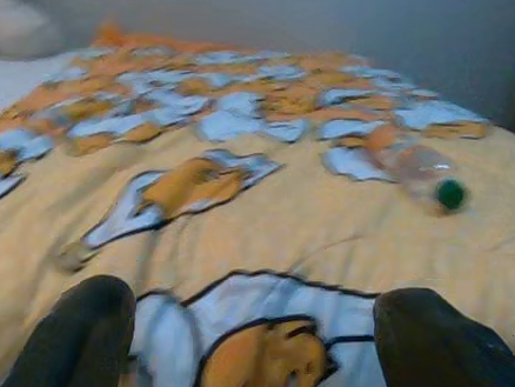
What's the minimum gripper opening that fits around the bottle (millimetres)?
55
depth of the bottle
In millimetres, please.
540
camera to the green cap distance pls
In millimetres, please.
491
